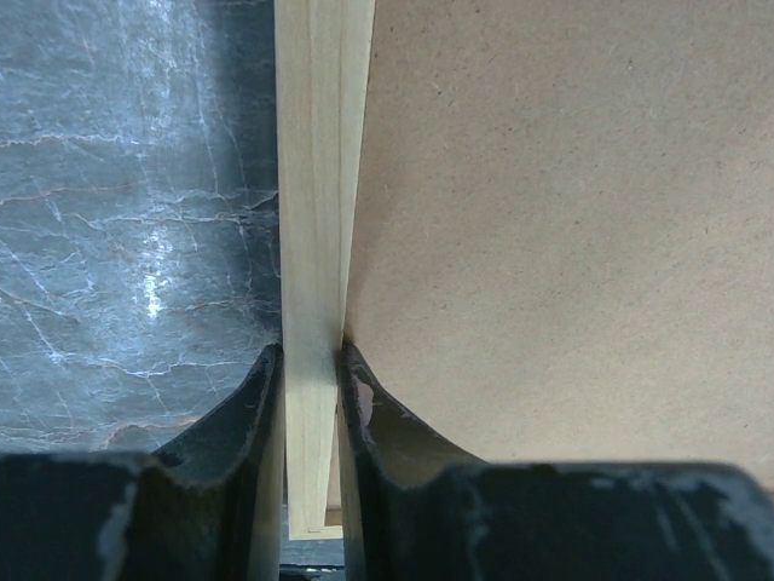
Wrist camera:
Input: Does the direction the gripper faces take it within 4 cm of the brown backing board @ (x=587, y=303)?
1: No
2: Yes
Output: 1
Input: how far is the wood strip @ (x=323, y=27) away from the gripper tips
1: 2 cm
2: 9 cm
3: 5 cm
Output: 2
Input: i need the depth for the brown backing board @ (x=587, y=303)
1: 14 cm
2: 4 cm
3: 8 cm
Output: 1
